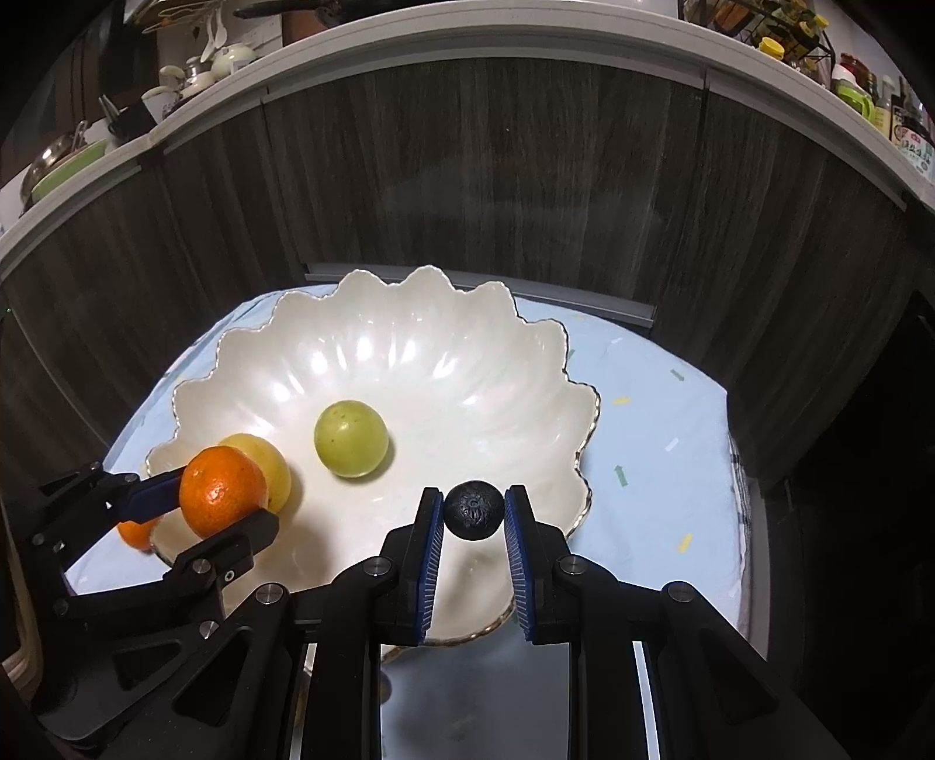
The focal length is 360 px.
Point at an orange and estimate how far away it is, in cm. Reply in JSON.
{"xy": [222, 486], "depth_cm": 11.8}
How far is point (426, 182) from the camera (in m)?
0.402
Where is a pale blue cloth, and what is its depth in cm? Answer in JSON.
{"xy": [664, 518], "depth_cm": 19.8}
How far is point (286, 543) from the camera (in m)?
0.193
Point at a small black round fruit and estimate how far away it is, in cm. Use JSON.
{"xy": [472, 507], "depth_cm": 11.1}
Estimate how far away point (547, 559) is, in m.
0.079
